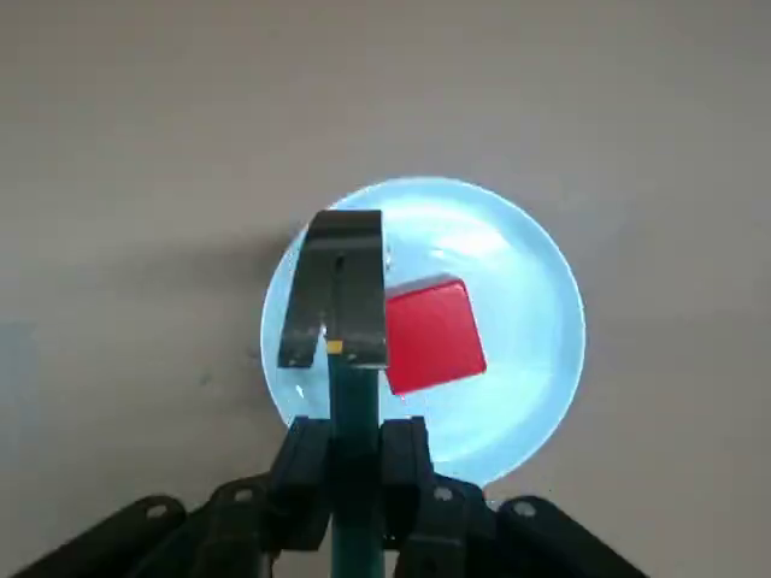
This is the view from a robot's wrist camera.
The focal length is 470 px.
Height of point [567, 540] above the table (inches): 7.8
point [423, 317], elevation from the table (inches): 2.1
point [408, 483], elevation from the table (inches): 7.0
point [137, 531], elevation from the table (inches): 7.8
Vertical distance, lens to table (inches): 11.1
